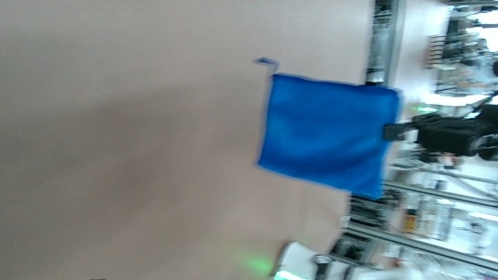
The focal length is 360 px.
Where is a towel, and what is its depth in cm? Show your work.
Position in the image: (324, 125)
Endpoints: (266, 120), (389, 145)
Span in pixels = √((389 − 266)² + (145 − 120)²) = 126 px
Real span ≈ 17.0 cm
Depth = focal length × real span ÷ span in pixels = 360 × 17.0 ÷ 126 = 48.6 cm
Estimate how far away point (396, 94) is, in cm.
46.7
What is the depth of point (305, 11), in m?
0.912
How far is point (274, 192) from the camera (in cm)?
94.3
